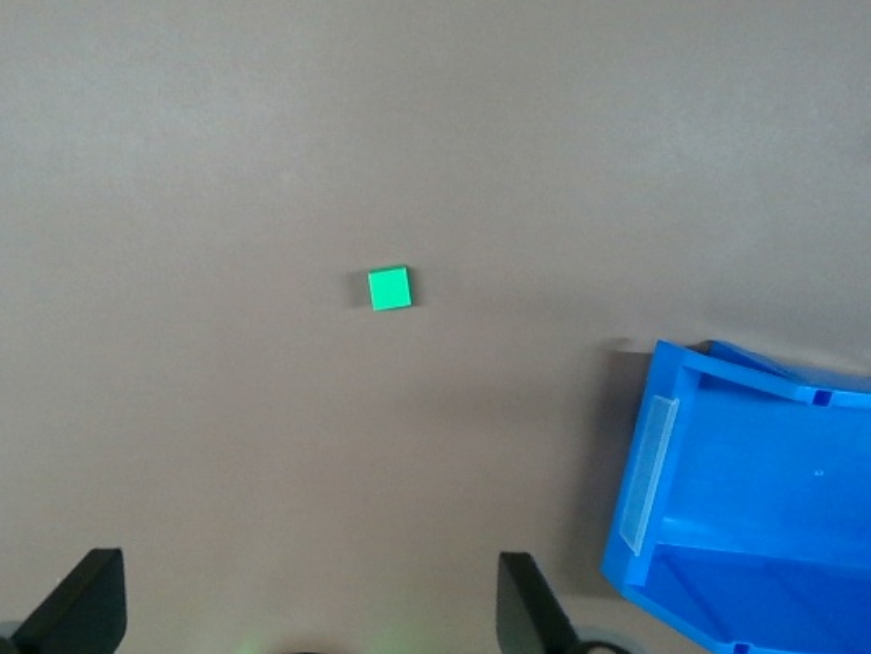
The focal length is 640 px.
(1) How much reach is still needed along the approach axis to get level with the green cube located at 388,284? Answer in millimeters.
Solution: The axial distance from the jaws to the green cube located at 388,284 is 425 mm.
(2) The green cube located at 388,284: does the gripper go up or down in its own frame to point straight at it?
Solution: In the gripper frame, pointing straight at the green cube located at 388,284 requires the gripper to move up.
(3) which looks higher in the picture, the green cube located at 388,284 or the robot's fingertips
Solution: In the picture, the green cube located at 388,284 appears higher than the robot's fingertips.
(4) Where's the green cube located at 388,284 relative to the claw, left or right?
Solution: In this image, the green cube located at 388,284 sits on the gripper's right.
